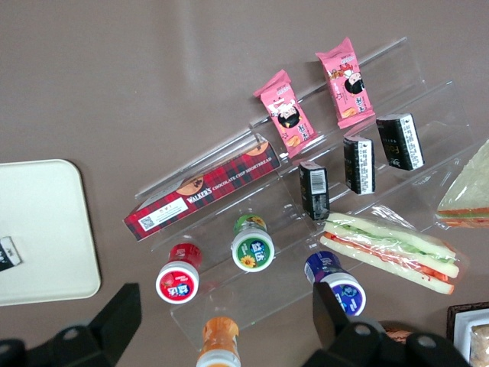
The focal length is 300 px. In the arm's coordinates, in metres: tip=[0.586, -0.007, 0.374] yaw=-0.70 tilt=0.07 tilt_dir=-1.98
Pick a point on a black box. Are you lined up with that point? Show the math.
Black box: at (315, 193)
Spot straight below the gripper: (238, 185)
Error right in the image ≈ 0.103 m
Error up in the image ≈ -0.007 m
Image right, in the arm's axes = (cos(yaw), sin(yaw)) = (cos(-0.70), sin(-0.70)) = (0.765, -0.644)
Image up, in the arm's axes = (-sin(yaw), cos(yaw)) = (0.644, 0.765)
Move = error right · image right + error up · image up = 0.103 · (0.765, -0.644) + (-0.007) · (0.644, 0.765) = (0.074, -0.072) m
Goal = tip + move = (0.586, -0.007) + (0.074, -0.072) = (0.660, -0.079) m
Length of the move = √(0.074² + (-0.072)²) = 0.103 m
Lined up (within 0.02 m)? 0.103 ≥ 0.02, so no
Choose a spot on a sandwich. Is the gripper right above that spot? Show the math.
Sandwich: at (416, 256)
Spot straight below the gripper: (238, 185)
Error right in the image ≈ 0.196 m
Error up in the image ≈ -0.062 m
Image right, in the arm's axes = (cos(yaw), sin(yaw)) = (cos(-0.70), sin(-0.70)) = (0.765, -0.644)
Image up, in the arm's axes = (-sin(yaw), cos(yaw)) = (0.644, 0.765)
Move = error right · image right + error up · image up = 0.196 · (0.765, -0.644) + (-0.062) · (0.644, 0.765) = (0.110, -0.174) m
Goal = tip + move = (0.586, -0.007) + (0.110, -0.174) = (0.696, -0.181) m
Length of the move = √(0.110² + (-0.174)²) = 0.206 m
Lined up (within 0.02 m)? 0.206 ≥ 0.02, so no
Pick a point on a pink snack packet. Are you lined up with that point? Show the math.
Pink snack packet: at (340, 63)
Spot straight below the gripper: (238, 185)
Error right in the image ≈ 0.156 m
Error up in the image ≈ 0.172 m
Image right, in the arm's axes = (cos(yaw), sin(yaw)) = (cos(-0.70), sin(-0.70)) = (0.765, -0.644)
Image up, in the arm's axes = (-sin(yaw), cos(yaw)) = (0.644, 0.765)
Move = error right · image right + error up · image up = 0.156 · (0.765, -0.644) + 0.172 · (0.644, 0.765) = (0.230, 0.031) m
Goal = tip + move = (0.586, -0.007) + (0.230, 0.031) = (0.816, 0.024) m
Length of the move = √(0.230² + 0.031²) = 0.232 m
Lined up (within 0.02 m)? 0.232 ≥ 0.02, so no
